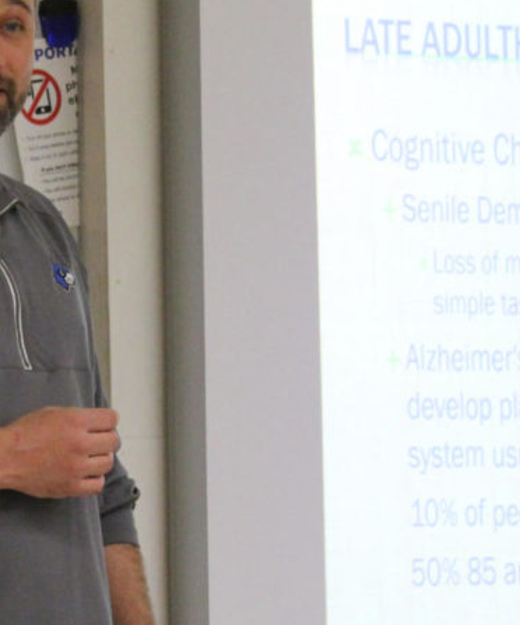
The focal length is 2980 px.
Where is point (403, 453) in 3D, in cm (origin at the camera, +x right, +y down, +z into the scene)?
(24, 24, 506)

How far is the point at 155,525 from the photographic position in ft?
15.9

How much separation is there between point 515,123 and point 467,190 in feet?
0.55

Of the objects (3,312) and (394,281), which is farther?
(394,281)

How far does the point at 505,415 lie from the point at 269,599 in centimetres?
60

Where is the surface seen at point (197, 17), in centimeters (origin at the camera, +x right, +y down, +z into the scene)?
(-10, -49, 494)

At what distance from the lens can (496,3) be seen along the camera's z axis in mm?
5305

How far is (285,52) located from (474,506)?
842 mm

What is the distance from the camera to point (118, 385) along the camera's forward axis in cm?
485

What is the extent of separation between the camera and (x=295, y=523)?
16.1 ft

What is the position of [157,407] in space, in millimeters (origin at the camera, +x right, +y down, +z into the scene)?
(-169, 156, 4896)

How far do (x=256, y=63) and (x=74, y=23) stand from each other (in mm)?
317

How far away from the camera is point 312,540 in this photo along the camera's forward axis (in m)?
4.93

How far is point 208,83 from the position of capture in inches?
195

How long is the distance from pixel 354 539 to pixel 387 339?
356mm

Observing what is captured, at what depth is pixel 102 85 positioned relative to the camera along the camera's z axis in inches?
193

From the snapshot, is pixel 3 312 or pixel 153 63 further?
pixel 153 63

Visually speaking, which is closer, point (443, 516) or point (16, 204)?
point (16, 204)

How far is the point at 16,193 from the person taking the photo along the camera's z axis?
2757 millimetres

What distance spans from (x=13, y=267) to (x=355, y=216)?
253 cm

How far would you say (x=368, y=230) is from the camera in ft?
16.8
